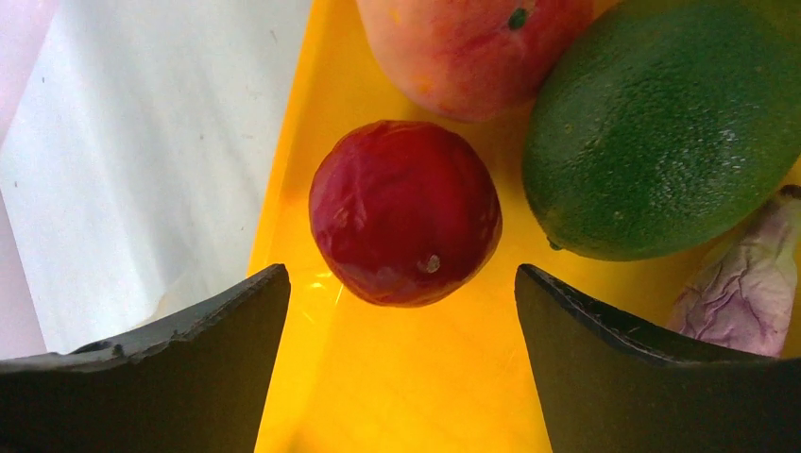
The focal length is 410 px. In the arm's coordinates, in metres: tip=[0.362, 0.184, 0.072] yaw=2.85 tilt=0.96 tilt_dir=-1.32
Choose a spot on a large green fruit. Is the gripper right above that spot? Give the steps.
Large green fruit: pixel (660, 132)
Going straight down, the gripper lands at: (402, 274)
Offset right in the image ≈ 0.078 m
Offset up in the image ≈ 0.045 m
Image right, in the arm's axes = (cos(yaw), sin(yaw)) = (cos(2.85), sin(2.85)) = (-0.958, 0.287)
Image up, in the arm's axes = (-sin(yaw), cos(yaw)) = (-0.287, -0.958)
Move = offset right × image right + offset up × image up = 0.078 × (-0.958, 0.287) + 0.045 × (-0.287, -0.958) = (-0.088, -0.021) m
Goal = tip + move = (0.362, 0.184) + (-0.088, -0.021) = (0.274, 0.163) m
Length of the move = √((-0.088)² + (-0.021)²) = 0.090 m
Lined up (within 0.02 m)? 0.090 ≥ 0.02, so no
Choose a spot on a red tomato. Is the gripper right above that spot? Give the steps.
Red tomato: pixel (405, 212)
Going straight down, the gripper lands at: (402, 274)
Offset right in the image ≈ 0.011 m
Offset up in the image ≈ 0.024 m
Image right, in the arm's axes = (cos(yaw), sin(yaw)) = (cos(2.85), sin(2.85)) = (-0.958, 0.287)
Image up, in the arm's axes = (-sin(yaw), cos(yaw)) = (-0.287, -0.958)
Move = offset right × image right + offset up × image up = 0.011 × (-0.958, 0.287) + 0.024 × (-0.287, -0.958) = (-0.017, -0.020) m
Goal = tip + move = (0.362, 0.184) + (-0.017, -0.020) = (0.345, 0.164) m
Length of the move = √((-0.017)² + (-0.020)²) = 0.026 m
Lined up (within 0.02 m)? 0.026 ≥ 0.02, so no
